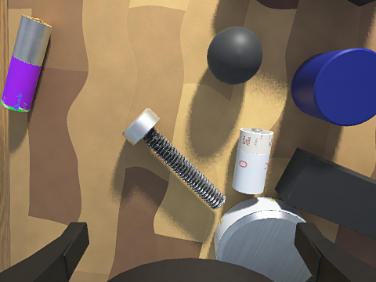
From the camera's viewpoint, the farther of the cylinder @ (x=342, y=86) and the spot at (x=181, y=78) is the spot at (x=181, y=78).
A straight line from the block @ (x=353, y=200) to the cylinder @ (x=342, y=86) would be 9 cm long.
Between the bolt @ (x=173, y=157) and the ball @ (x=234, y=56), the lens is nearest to the ball.
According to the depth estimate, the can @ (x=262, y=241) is 23 cm from the camera.
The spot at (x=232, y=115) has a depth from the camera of 24 cm.
